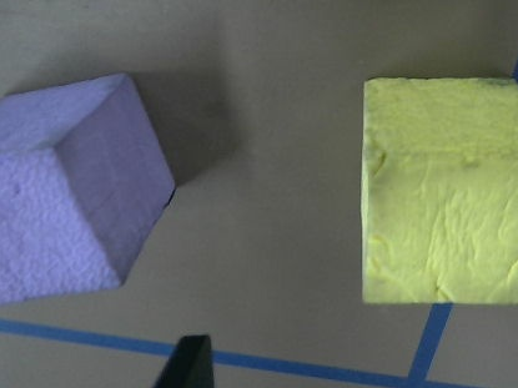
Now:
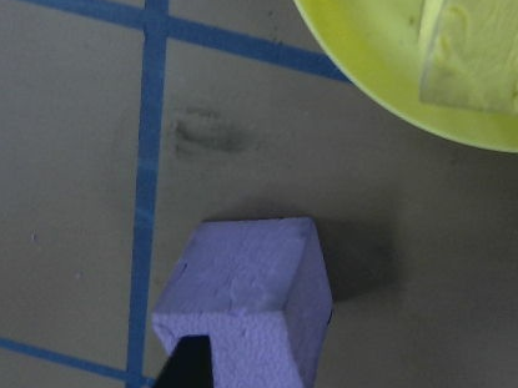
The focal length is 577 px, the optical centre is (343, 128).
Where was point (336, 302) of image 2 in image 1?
[179, 184]
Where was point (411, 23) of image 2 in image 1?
out of view
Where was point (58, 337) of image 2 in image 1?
out of view
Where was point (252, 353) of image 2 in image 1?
[35, 212]
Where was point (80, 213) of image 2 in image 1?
out of view
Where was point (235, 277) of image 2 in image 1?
[16, 130]
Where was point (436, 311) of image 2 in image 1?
[296, 180]
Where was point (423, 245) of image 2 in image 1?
[263, 93]
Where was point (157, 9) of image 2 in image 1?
out of view
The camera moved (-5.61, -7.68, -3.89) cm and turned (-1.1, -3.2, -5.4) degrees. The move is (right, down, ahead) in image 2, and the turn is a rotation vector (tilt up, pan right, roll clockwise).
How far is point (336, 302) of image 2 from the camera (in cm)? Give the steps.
Match in image 1: (179, 184)
Lens distortion: small
With the camera's turn undone = (179, 184) rotated by (1.1, 3.2, 5.4) degrees = (210, 158)
Shift in y = 158 - 302 = -144 px
Pixels from centre = 158 - 128 = 30 px
Depth = (focal length * move down - pixels from centre * move ahead) / shift = (577 * (-7.68) - 30 * (-3.89)) / (-144) = (-4431.36 - (-116.7)) / (-144) = -4314.66 / (-144) = 30.0 cm
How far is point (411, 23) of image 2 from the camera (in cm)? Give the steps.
Match in image 1: out of view, so can't triangulate
Depth ~ 21.8 cm
